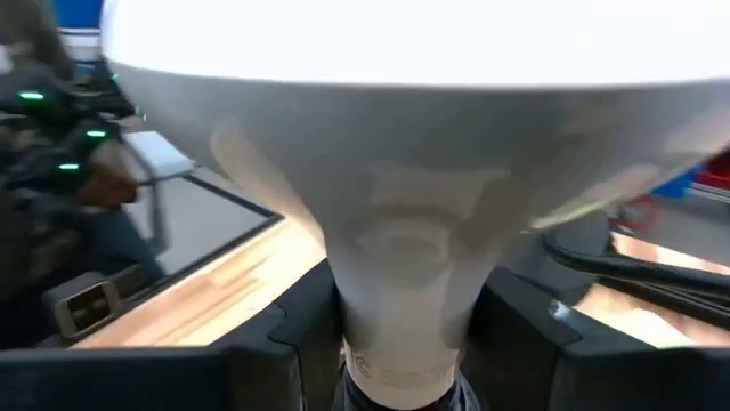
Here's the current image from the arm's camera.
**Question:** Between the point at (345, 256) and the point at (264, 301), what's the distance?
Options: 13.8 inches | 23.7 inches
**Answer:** 13.8 inches

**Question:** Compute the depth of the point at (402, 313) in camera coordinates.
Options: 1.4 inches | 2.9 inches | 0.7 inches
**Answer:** 2.9 inches

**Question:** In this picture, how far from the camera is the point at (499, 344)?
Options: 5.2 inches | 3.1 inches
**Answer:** 3.1 inches

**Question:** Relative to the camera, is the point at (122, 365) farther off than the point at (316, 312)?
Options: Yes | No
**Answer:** No

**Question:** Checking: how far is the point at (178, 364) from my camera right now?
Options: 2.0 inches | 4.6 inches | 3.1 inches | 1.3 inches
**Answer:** 1.3 inches

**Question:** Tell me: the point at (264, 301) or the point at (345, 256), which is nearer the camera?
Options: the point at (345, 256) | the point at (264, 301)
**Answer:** the point at (345, 256)

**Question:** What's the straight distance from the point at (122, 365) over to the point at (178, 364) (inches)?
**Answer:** 0.2 inches.

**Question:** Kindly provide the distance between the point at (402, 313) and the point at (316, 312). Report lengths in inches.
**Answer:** 0.7 inches.

